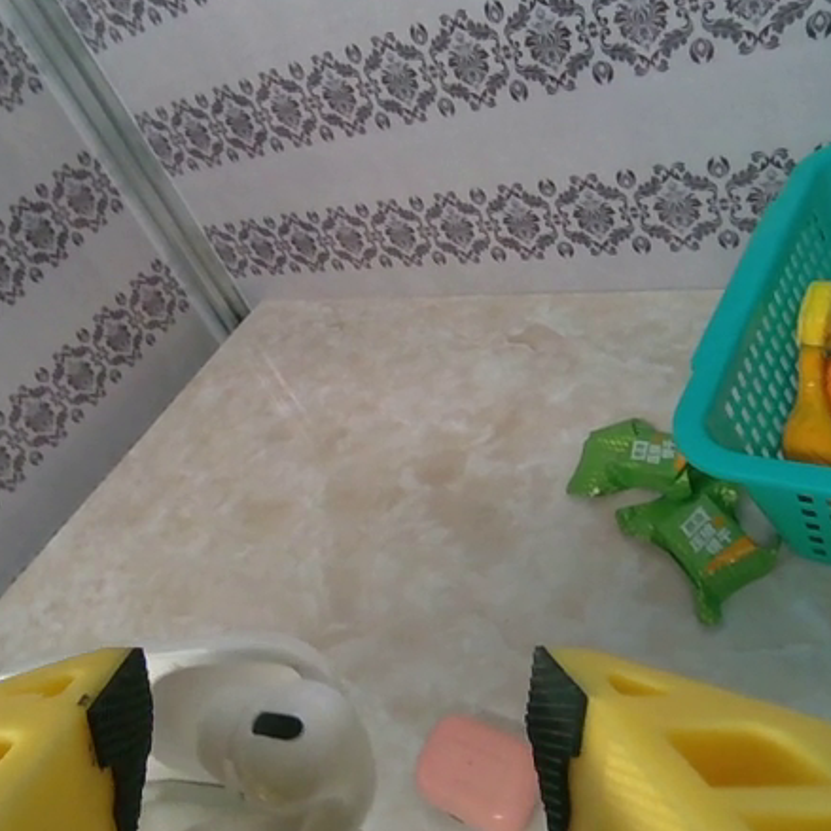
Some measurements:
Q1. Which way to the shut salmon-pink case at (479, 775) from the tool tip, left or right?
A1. Right

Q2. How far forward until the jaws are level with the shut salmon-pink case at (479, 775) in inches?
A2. ~6 inches

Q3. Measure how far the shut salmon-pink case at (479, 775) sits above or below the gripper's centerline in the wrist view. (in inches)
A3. Down by 9 inches

